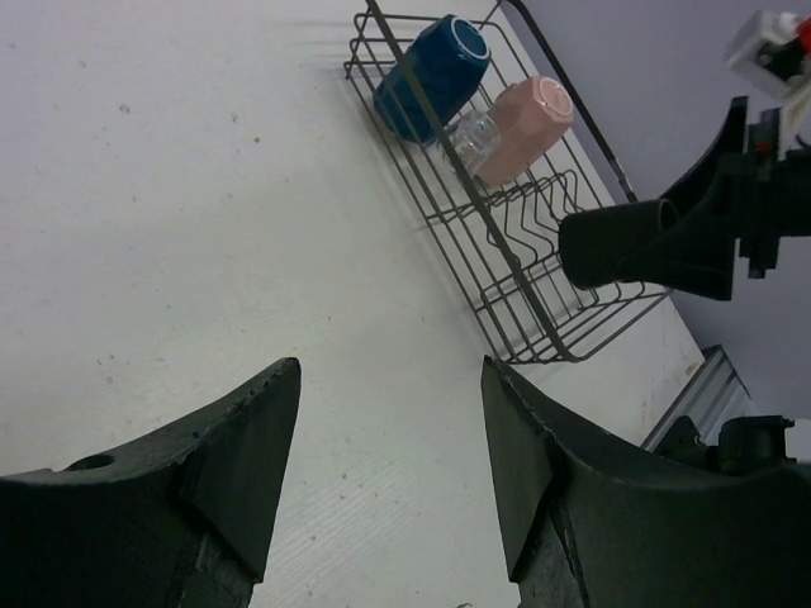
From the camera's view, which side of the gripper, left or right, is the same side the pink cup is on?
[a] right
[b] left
[a]
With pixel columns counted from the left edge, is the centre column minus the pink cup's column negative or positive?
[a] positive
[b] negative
[b]
